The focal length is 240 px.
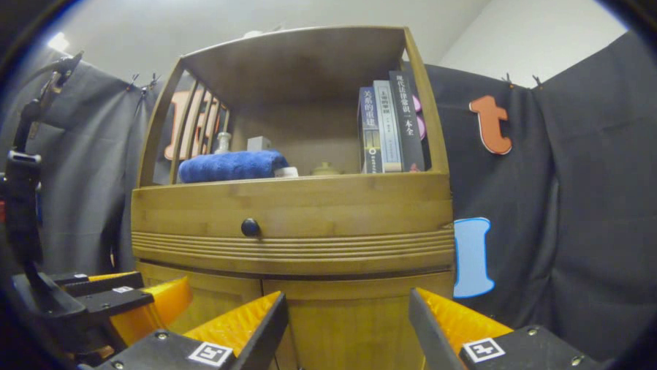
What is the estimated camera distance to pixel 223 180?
315 mm

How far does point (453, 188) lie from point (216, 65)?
0.817 metres

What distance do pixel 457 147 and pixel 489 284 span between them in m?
0.568

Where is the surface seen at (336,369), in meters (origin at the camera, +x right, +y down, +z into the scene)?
(0.005, 0.332, 0.263)

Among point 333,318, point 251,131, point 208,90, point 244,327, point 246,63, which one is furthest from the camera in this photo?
point 251,131

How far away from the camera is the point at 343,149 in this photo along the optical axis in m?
0.673

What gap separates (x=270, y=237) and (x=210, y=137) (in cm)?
51.1

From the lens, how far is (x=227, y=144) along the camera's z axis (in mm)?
542

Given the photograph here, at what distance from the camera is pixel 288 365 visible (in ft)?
0.877

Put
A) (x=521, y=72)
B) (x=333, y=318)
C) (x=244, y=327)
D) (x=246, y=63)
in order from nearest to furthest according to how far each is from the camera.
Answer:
(x=244, y=327) → (x=333, y=318) → (x=246, y=63) → (x=521, y=72)

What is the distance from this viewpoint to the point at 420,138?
406 millimetres

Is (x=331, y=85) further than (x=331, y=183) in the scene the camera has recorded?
Yes

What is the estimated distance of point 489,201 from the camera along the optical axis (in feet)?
2.194

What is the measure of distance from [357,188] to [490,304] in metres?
0.781

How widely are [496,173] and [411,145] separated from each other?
1.730 feet

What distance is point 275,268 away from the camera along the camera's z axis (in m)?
0.281

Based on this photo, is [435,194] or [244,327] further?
[435,194]

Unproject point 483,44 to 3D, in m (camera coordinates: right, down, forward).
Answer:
(1.106, -1.219, 1.146)

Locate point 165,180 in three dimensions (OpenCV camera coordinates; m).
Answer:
(-0.543, -0.026, 0.644)

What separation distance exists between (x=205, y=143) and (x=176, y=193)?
0.406 meters

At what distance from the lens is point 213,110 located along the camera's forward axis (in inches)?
26.31

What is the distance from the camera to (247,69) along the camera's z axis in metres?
0.524

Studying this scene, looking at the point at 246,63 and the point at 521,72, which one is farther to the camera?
the point at 521,72
